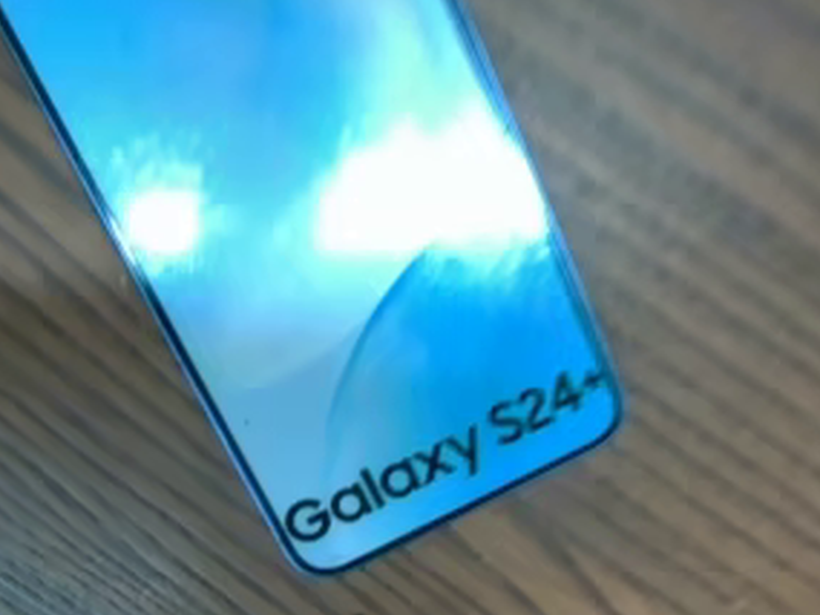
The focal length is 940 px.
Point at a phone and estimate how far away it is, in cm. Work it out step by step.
Location: (228, 12)
Edge pixels: (103, 220), (469, 26)
Size in the image = √((469 − 103)² + (220 − 26)²) = 414 px
Physical size ≈ 7.6 cm
Depth = focal length × physical size ÷ size in the image = 940 × 7.6 ÷ 414 = 17.3 cm
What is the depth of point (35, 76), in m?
0.164
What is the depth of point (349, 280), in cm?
17.8
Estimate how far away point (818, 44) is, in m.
0.194
